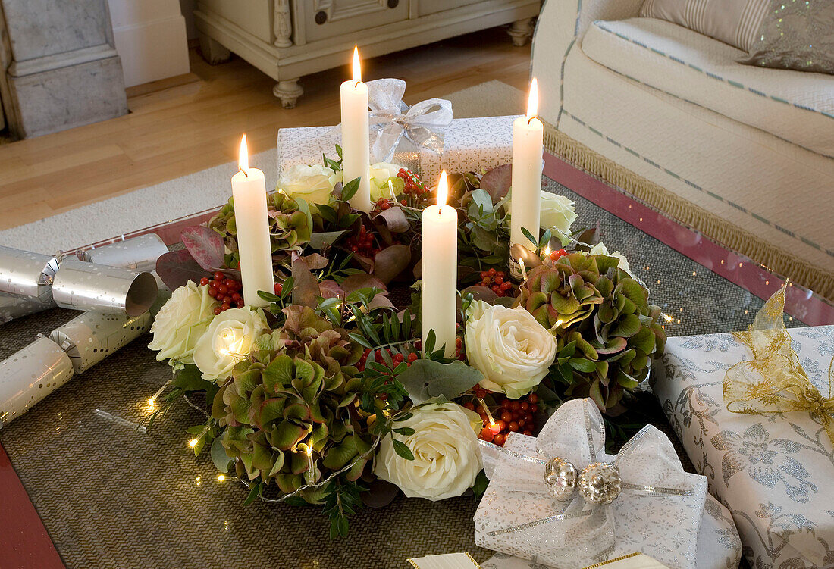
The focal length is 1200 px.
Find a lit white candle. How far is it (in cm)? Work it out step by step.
Position in the image: (526, 177)
Opposite edges: (519, 277), (533, 77)
Size in the image = √((533 - 519)² + (277 - 77)²) = 200 px
Physical size ≈ 17.3 cm
Distance from the camera = focal length × physical size / size in the image = 1200 × 17.3 / 200 = 103.8 cm
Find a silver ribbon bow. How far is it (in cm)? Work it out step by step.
Position in the image: (403, 120)
Opposite edges: (370, 110), (444, 131)
Size in the image = √((444 - 370)² + (131 - 110)²) = 77 px
Physical size ≈ 8.8 cm
Distance from the camera = focal length × physical size / size in the image = 1200 × 8.8 / 77 = 137.1 cm
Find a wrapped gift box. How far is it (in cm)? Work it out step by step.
Position in the image: (455, 157)
Opposite edges: (277, 148), (511, 145)
Size in the image = √((511 - 277)² + (148 - 145)²) = 234 px
Physical size ≈ 28.1 cm
Distance from the camera = focal length × physical size / size in the image = 1200 × 28.1 / 234 = 144.1 cm
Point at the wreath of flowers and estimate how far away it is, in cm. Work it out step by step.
Position in the image: (370, 352)
Opposite edges: (158, 357), (658, 311)
Size in the image = √((658 - 158)² + (357 - 311)²) = 502 px
Physical size ≈ 40.1 cm
Distance from the camera = focal length × physical size / size in the image = 1200 × 40.1 / 502 = 95.9 cm
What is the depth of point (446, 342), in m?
0.951
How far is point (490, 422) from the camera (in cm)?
94.2
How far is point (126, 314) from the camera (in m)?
1.079
